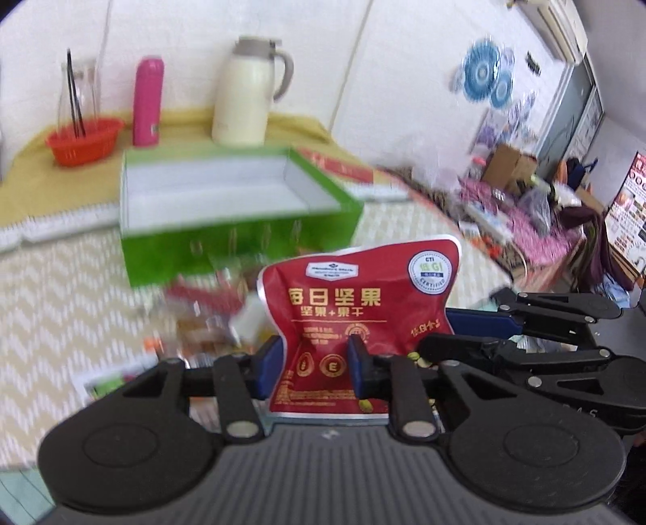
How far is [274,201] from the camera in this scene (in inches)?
17.83

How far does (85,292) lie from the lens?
0.226m

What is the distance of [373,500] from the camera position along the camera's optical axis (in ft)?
0.132

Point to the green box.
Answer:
(226, 210)

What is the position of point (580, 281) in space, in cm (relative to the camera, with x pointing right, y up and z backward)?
(134.4, -6.9, -122.1)

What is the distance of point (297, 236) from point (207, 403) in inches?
7.97

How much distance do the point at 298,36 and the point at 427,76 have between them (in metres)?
0.528

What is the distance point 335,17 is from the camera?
602mm

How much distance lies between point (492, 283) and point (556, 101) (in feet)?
6.871

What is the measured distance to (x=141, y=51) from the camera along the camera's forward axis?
0.427m

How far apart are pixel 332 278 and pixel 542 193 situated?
1385mm

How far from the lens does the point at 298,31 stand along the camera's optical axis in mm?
591

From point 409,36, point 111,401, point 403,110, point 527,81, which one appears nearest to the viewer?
point 111,401

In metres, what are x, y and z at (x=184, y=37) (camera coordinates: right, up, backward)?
(-0.333, 0.518, -0.461)

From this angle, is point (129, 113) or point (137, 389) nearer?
point (137, 389)

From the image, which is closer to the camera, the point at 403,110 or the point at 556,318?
the point at 556,318

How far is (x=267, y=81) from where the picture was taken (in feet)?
1.824

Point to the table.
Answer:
(60, 290)

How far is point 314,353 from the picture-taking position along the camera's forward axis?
0.494ft
